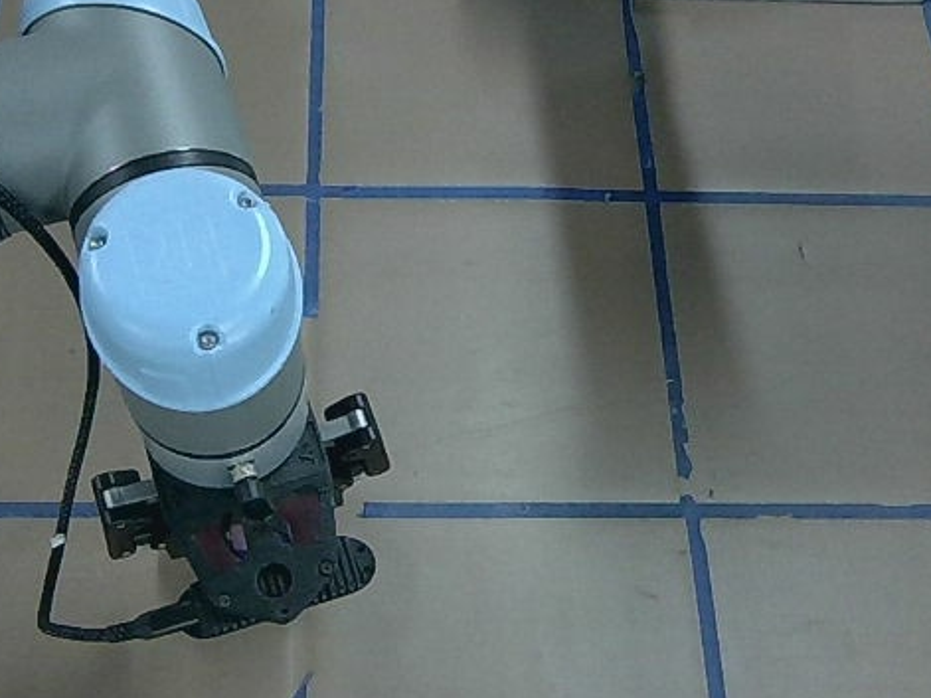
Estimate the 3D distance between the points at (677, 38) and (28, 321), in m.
0.523
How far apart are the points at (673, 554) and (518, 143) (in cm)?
32.1
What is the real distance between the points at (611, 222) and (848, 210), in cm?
17.3
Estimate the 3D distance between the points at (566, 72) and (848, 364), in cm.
30.0
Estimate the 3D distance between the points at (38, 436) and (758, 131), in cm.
55.5
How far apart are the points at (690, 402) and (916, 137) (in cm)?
29.6
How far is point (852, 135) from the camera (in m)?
1.024
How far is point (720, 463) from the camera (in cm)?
88.0
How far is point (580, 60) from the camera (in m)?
1.043
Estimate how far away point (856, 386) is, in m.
0.915
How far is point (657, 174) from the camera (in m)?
0.994
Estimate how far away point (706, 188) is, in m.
0.988
